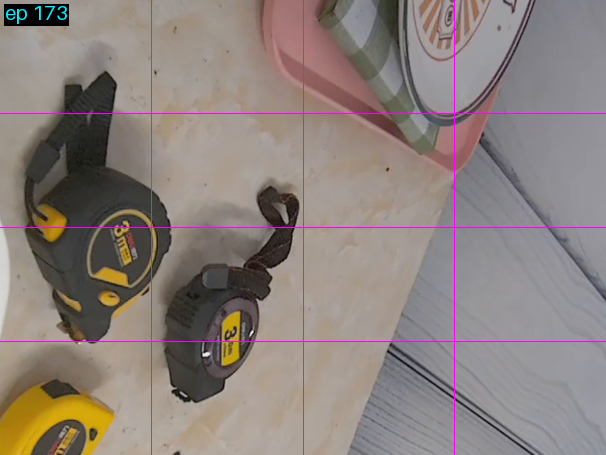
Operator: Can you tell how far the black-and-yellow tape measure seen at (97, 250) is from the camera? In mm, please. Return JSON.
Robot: {"value_mm": 271}
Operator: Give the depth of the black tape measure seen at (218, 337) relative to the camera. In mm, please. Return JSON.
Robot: {"value_mm": 349}
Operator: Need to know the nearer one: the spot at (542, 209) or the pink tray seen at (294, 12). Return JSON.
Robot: {"value": "pink tray seen at (294, 12)"}
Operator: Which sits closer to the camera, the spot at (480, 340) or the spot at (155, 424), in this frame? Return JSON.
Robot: {"value": "spot at (155, 424)"}
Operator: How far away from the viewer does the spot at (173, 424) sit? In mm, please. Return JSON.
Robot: {"value_mm": 399}
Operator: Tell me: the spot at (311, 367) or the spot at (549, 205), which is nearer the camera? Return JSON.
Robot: {"value": "spot at (311, 367)"}
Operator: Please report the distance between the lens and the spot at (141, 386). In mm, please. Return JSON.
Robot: {"value_mm": 363}
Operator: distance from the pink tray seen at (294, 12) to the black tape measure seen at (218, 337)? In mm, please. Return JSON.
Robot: {"value_mm": 172}
